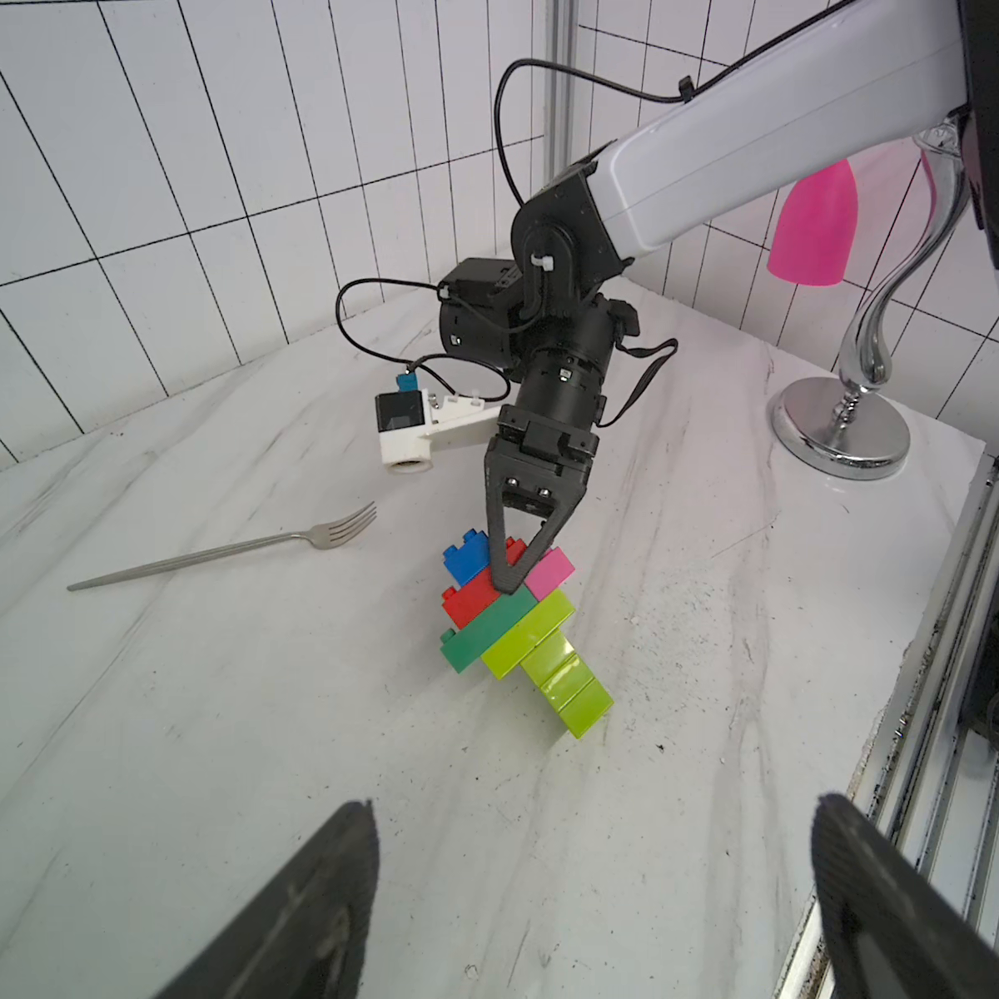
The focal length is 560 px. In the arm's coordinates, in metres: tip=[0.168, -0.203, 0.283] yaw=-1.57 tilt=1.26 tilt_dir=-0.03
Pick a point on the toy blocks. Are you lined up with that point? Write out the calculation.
Toy blocks: pixel (552, 666)
Going straight down, the gripper lands: below the image
Gap right in the image ≈ 0.003 m
Gap up in the image ≈ 0.156 m
Image right, in the arm's axes = (cos(yaw), sin(yaw)) = (cos(-1.57), sin(-1.57)) = (0.001, -1.000)
Image up, in the arm's axes = (-sin(yaw), cos(yaw)) = (1.000, 0.001)
Move = gap right × image right + gap up × image up = 0.003 × (0.001, -1.000) + 0.156 × (1.000, 0.001) = (0.156, -0.003) m
New position = tip + move = (0.168, -0.203) + (0.156, -0.003) = (0.324, -0.206) m
Distance to move = √(0.156² + (-0.003)²) = 0.156 m
Lined up (within 0.02 m)? 0.156 ≥ 0.02, so no
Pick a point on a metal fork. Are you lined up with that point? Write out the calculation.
Metal fork: pixel (239, 549)
Going straight down, the gripper lands: below the image
Gap right in the image ≈ -0.243 m
Gap up in the image ≈ 0.253 m
Image right, in the arm's axes = (cos(yaw), sin(yaw)) = (cos(-1.57), sin(-1.57)) = (0.001, -1.000)
Image up, in the arm's axes = (-sin(yaw), cos(yaw)) = (1.000, 0.001)
Move = gap right × image right + gap up × image up = -0.243 × (0.001, -1.000) + 0.253 × (1.000, 0.001) = (0.253, 0.243) m
New position = tip + move = (0.168, -0.203) + (0.253, 0.243) = (0.421, 0.040) m
Distance to move = √(0.253² + 0.243²) = 0.351 m
Lined up (within 0.02 m)? 0.351 ≥ 0.02, so no
